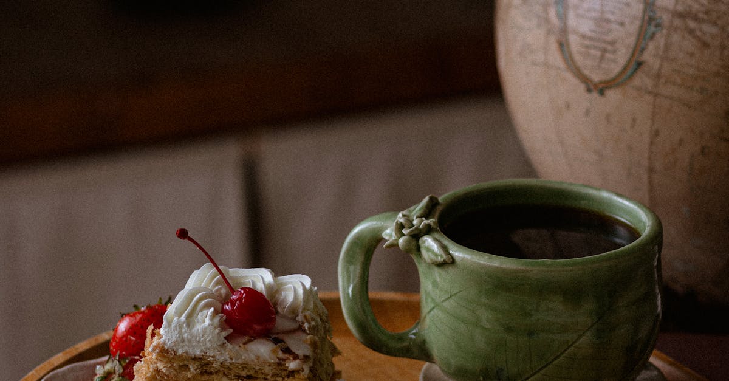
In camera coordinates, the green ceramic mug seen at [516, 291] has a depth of 428 mm.
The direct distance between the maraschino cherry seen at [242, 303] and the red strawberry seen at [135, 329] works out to 68 mm.
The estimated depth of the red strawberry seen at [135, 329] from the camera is 503 mm.
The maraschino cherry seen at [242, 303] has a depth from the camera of 460 mm.
